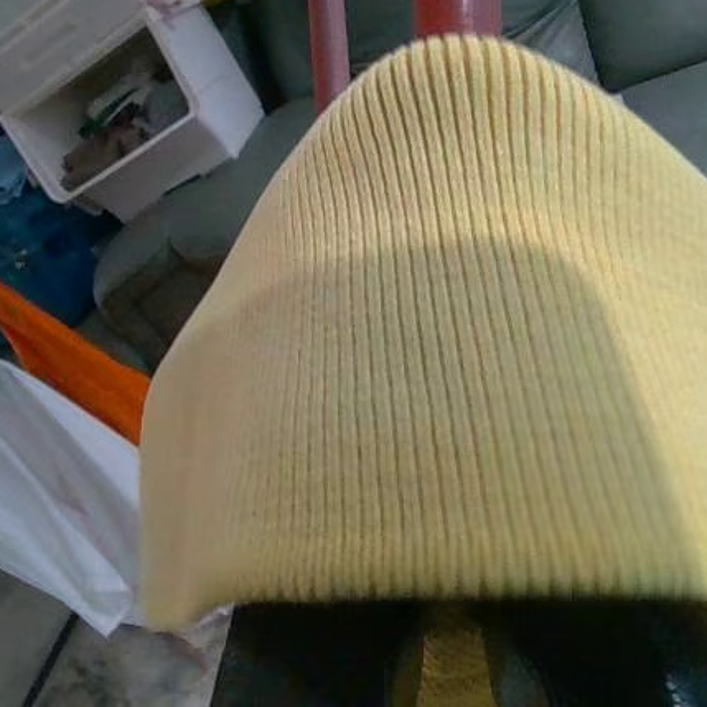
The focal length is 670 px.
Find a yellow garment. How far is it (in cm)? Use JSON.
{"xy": [491, 356], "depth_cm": 6.0}
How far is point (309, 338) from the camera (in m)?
0.065
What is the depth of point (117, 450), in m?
0.814
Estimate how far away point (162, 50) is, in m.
1.155
